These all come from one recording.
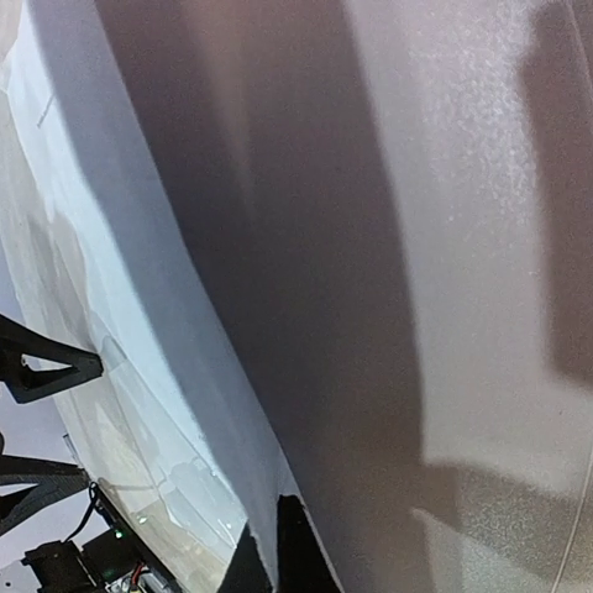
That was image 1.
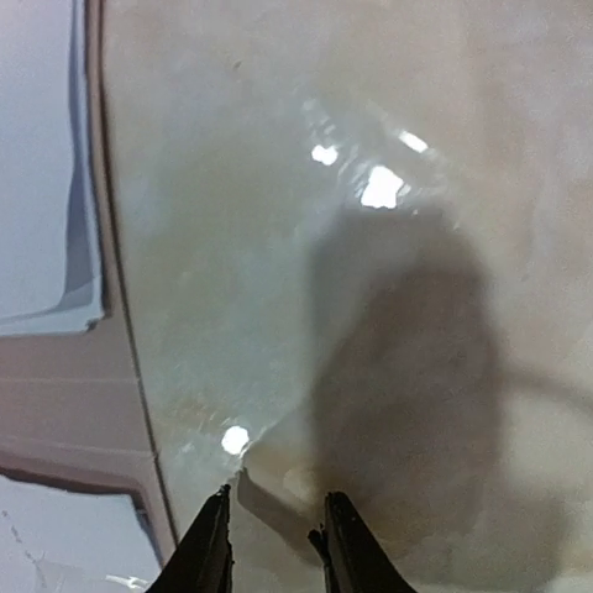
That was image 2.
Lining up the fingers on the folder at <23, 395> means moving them 8 cm to the left and 1 cm up.
